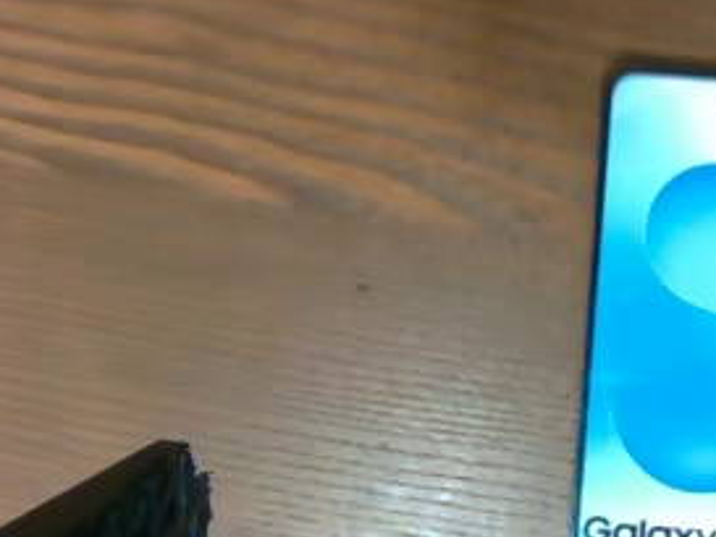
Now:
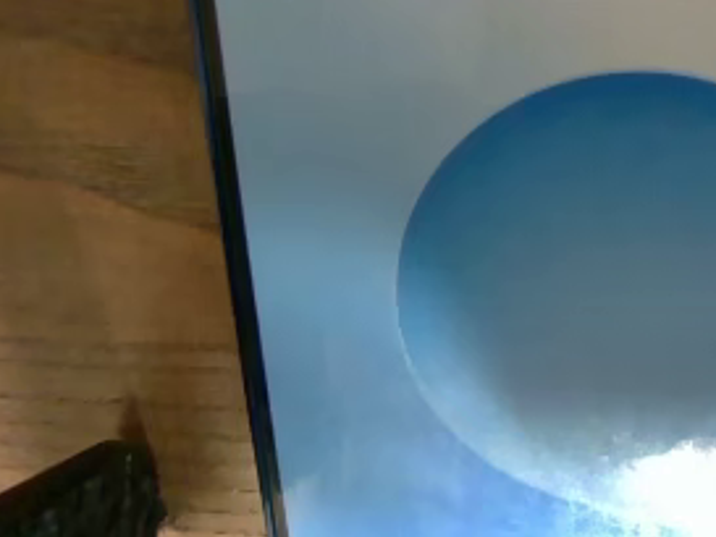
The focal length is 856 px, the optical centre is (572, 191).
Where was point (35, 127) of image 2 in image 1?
[560, 177]
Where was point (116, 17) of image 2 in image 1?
[593, 147]
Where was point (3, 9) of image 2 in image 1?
[561, 142]
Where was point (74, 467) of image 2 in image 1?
on the gripper
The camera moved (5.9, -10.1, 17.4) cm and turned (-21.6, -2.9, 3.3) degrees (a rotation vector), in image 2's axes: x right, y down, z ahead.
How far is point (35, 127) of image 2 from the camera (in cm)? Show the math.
In image 1: (560, 177)
Lens distortion: small
Corrected for the turn = (560, 177) rotated by (21.6, 2.9, -3.3) degrees = (594, -165)
Parallax in x = 594 - 35 = 559 px
Pixels from centre = 594 - 572 = 22 px
Depth = (focal length * move right - pixels from centre * move ahead) / parallax = (856 * 5.9 - 22 * 17.4) / 559 = (5050.4 - 382.8) / 559 = 4667.6 / 559 = 8.3 cm
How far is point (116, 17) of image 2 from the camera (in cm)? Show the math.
In image 1: (593, 147)
Lens distortion: small
Corrected for the turn = (593, 147) rotated by (21.6, 2.9, -3.3) degrees = (628, -203)
Parallax in x = 628 - 116 = 512 px
Pixels from centre = 628 - 572 = 56 px
Depth = (focal length * move right - pixels from centre * move ahead) / parallax = (856 * 5.9 - 56 * 17.4) / 512 = (5050.4 - 974.4) / 512 = 4076 / 512 = 8.0 cm
